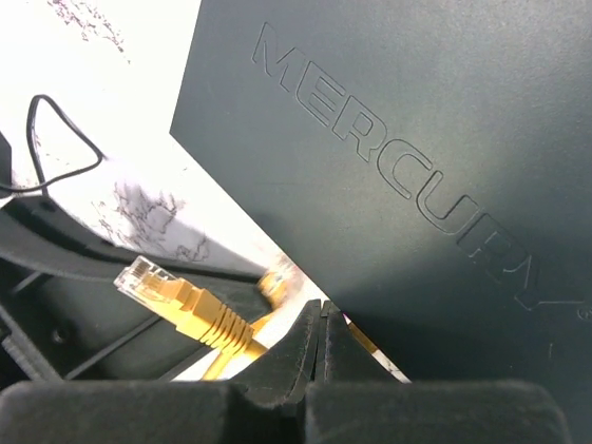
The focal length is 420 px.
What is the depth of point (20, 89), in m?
0.26
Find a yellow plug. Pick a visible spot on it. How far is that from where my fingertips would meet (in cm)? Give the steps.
Where the fingertips would meet: at (323, 310), depth ≈ 14.9 cm
Yellow plug: at (201, 316), depth ≈ 12.7 cm
Ahead = object depth - fingertip depth = 12.7 - 14.9 = -2.2 cm
Right of the fingertips ≈ -3.7 cm
Down from the fingertips ≈ -0.1 cm
Straight-line distance = √(ahead² + right² + down²) = √((-2.2)² + (-3.7)² + (-0.1)²) = 4.3 cm
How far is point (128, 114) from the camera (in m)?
0.20
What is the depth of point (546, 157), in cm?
8.3
